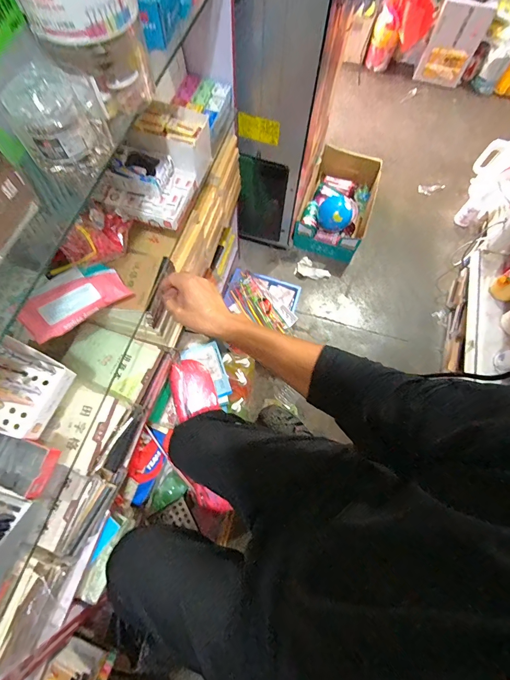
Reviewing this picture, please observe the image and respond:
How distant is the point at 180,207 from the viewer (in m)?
0.68

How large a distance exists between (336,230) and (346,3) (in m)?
0.71

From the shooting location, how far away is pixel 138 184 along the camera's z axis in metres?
0.64

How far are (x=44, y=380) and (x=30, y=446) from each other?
101 millimetres

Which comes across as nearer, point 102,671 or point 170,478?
point 102,671

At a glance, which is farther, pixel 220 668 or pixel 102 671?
pixel 102 671

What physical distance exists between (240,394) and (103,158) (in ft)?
2.63

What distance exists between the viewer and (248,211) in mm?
1264

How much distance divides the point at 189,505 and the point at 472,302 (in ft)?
4.03

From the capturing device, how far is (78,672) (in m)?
0.68

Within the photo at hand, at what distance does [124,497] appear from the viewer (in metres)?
0.95

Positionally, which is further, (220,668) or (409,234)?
(409,234)

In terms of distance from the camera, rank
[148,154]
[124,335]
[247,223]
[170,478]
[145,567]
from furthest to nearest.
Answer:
[247,223] > [170,478] > [124,335] > [148,154] > [145,567]

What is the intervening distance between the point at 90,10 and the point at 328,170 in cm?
138.8

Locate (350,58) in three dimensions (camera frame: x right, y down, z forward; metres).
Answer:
(0.587, -1.724, 2.037)

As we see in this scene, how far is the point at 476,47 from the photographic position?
1847 mm

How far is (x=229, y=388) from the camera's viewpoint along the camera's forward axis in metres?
1.07

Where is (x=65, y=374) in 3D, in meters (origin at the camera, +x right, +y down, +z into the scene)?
(-0.306, 0.055, 0.537)

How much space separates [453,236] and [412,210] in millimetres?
225

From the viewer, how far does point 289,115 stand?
88.2 cm

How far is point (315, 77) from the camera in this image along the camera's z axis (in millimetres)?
787

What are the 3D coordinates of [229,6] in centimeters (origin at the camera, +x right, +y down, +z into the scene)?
(-5.0, -65.9, 65.7)

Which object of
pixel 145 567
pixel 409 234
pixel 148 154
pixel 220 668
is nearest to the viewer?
pixel 220 668
